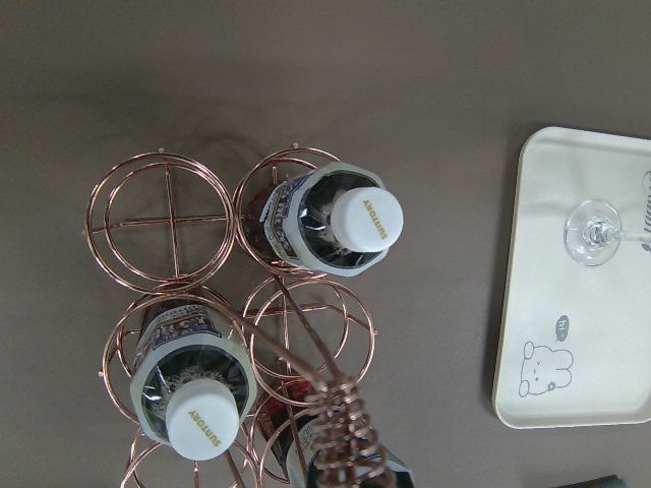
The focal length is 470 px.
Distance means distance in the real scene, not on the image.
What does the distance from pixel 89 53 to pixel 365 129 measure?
0.765 ft

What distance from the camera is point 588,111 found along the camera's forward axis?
0.477m

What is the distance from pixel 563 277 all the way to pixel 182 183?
0.387m

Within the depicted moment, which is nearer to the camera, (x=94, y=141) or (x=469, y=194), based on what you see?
(x=94, y=141)

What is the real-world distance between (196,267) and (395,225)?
0.785 feet

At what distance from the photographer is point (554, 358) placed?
0.499 metres

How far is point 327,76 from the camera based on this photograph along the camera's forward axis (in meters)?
0.414

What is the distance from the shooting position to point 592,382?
0.513 m

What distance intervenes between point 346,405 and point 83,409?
0.322m

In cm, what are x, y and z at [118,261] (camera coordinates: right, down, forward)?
(-17.1, 1.2, 39.1)

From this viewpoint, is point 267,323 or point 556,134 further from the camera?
point 556,134

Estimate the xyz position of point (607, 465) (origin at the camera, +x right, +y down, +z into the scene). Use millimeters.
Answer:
(318, 247, 531)

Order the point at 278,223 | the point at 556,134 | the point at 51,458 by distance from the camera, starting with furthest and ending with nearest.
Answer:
the point at 556,134 → the point at 51,458 → the point at 278,223

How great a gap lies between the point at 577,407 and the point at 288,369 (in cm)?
32.5

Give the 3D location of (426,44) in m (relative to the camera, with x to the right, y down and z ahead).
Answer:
(0.092, -0.185, 0.431)

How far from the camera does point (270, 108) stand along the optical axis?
0.406 m

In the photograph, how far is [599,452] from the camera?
52.7cm

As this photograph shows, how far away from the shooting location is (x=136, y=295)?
39.7 cm

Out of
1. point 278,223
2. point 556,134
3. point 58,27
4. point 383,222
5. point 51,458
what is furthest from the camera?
point 556,134

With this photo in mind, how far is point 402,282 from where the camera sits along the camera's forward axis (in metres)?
0.451

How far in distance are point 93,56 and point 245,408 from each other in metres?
0.300

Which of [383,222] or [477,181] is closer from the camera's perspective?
[383,222]

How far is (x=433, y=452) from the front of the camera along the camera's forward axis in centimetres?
47.9
